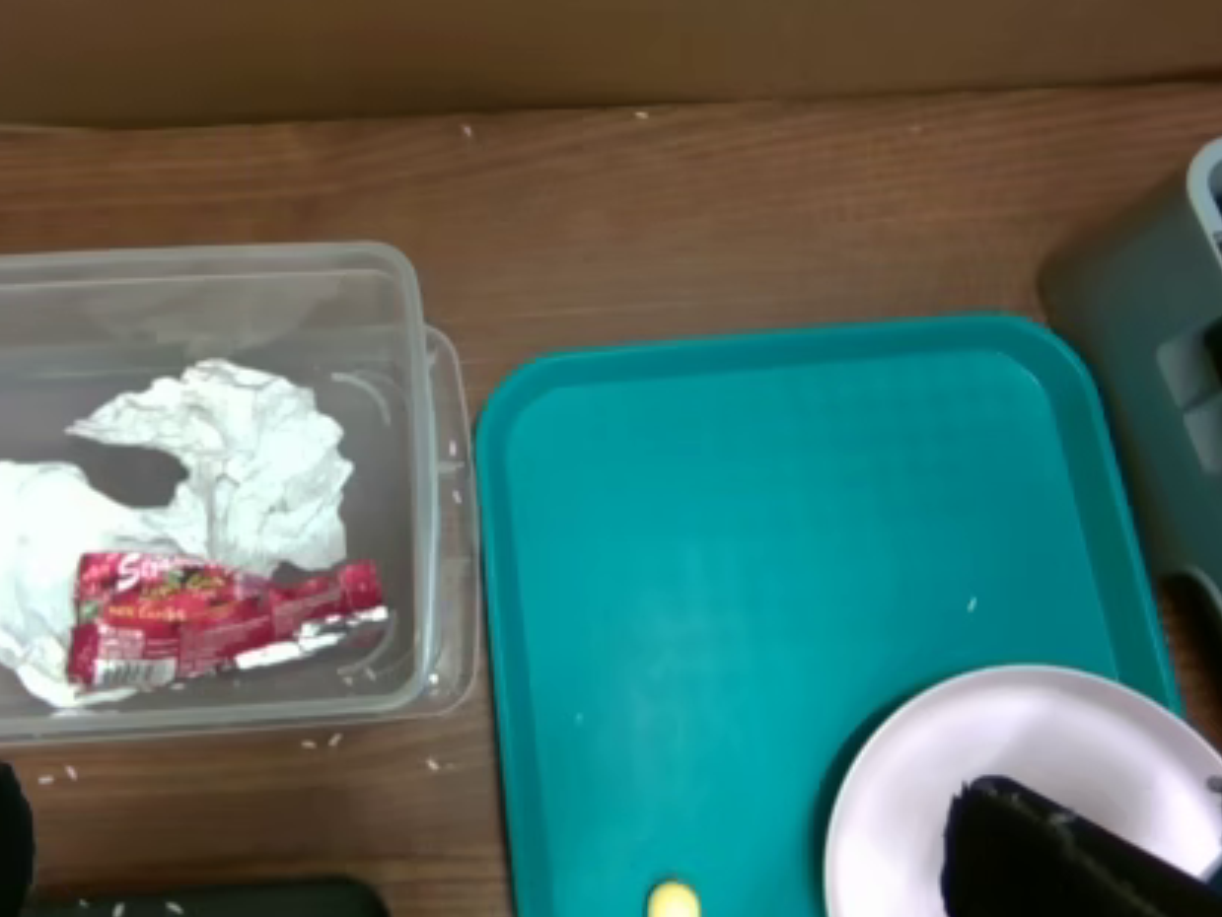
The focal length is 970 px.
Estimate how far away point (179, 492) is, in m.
0.44
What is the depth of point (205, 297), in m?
0.41
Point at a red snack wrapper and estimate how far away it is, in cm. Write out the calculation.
Pixel: (181, 619)
Opposite edges: (78, 619), (380, 619)
Size in the image = 380 - 78 = 302 px
Physical size ≈ 13.0 cm
Depth = focal length · physical size / size in the image = 970 · 13.0 / 302 = 41.8 cm
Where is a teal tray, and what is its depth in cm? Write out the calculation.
Pixel: (806, 519)
Opposite edges: (495, 693), (1158, 633)
Size in the image = √((1158 - 495)² + (693 - 633)²) = 666 px
Physical size ≈ 30.7 cm
Depth = focal length · physical size / size in the image = 970 · 30.7 / 666 = 44.7 cm
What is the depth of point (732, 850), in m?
0.42
